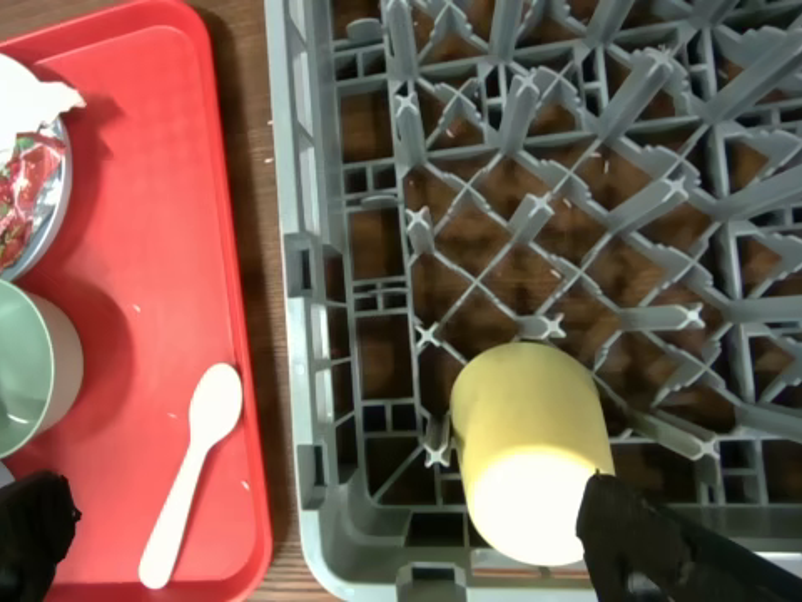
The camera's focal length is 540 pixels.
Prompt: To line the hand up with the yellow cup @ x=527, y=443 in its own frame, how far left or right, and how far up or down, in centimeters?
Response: 8.0 to the right, 6.9 down

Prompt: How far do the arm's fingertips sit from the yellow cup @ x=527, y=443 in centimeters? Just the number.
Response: 14.5

